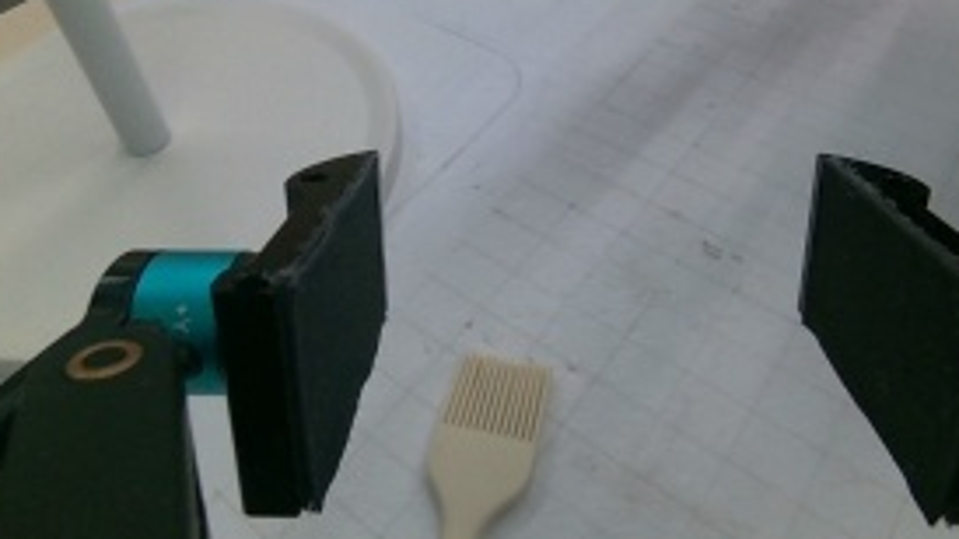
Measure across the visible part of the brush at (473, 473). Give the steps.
True size ~ 3.0 cm
Endpoints: (429, 464), (528, 486)
Apparent size = sqrt((528 - 429)**2 + (486 - 464)**2) = 101 px
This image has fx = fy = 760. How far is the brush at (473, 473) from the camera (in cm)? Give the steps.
Depth = focal length * true size / apparent size = 760 * 3.0 / 101 = 22.6 cm
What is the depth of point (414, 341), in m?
0.261
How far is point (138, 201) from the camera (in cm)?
29.3
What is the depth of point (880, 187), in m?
0.091
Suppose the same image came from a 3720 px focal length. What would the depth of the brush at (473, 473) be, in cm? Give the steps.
Depth = focal length * true size / apparent size = 3720 * 3.0 / 101 = 110.5 cm
